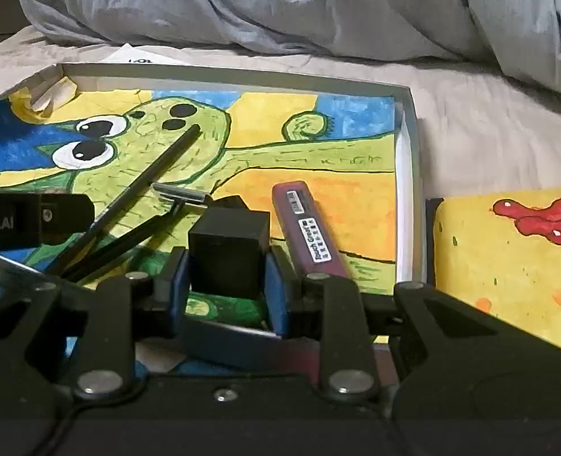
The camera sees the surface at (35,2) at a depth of 52 cm.
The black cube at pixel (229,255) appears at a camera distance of 15 cm.
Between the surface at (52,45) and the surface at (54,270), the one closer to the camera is the surface at (54,270).
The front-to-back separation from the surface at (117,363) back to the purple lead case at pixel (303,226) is 16 cm.
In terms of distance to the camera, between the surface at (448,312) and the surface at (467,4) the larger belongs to the surface at (467,4).
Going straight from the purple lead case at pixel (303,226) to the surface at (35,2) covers 61 cm.
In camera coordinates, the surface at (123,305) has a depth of 9 cm.
